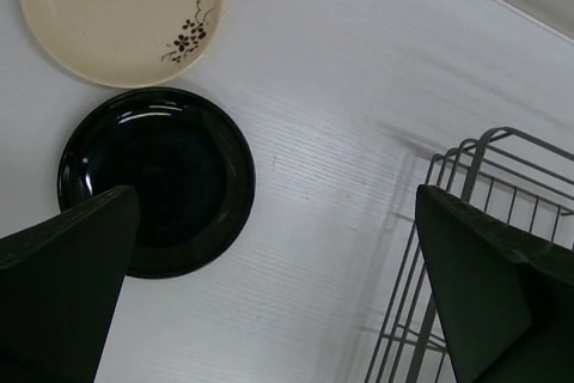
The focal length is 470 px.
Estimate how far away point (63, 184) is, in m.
0.346
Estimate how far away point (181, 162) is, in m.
0.378
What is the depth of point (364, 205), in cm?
43.6
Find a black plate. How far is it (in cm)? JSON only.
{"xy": [164, 143], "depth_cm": 37.4}
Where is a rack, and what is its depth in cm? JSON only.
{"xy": [523, 180], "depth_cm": 49.5}
